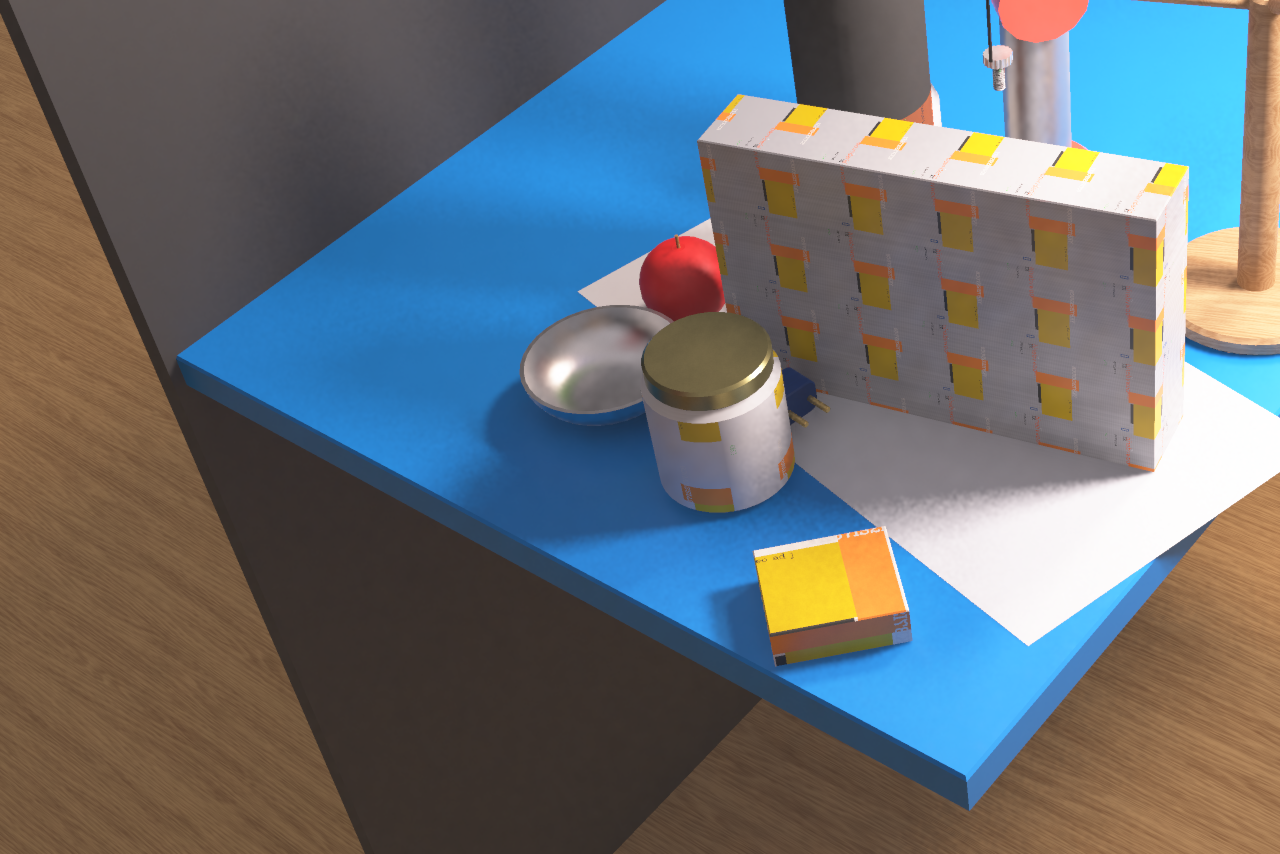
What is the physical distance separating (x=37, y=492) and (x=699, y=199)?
1649 mm

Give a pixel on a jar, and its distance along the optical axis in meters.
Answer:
(717, 412), 1.158 meters

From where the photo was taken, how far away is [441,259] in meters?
1.478

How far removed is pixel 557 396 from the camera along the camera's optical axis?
1.319m

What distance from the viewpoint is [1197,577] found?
2.319 meters

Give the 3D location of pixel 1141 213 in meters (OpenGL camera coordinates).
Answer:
(0.277, 0.118, -1.061)

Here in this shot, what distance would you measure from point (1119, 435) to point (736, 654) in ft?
0.893

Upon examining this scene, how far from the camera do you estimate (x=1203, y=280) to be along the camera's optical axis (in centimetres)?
128.5

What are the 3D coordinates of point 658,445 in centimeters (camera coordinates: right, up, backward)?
(1.2, -1.2, -119.9)

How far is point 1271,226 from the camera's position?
1234 millimetres

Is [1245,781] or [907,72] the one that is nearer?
[907,72]

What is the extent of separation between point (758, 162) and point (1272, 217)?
0.337 m

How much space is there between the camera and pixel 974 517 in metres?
1.176

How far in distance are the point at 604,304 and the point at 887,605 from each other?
394 mm

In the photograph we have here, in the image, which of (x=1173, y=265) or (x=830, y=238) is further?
(x=830, y=238)

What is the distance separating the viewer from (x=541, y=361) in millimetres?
1330

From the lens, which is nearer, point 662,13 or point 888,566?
point 888,566

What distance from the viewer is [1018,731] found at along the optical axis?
106.2 cm

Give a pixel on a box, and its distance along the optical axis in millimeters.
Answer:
(958,272), 1153 millimeters
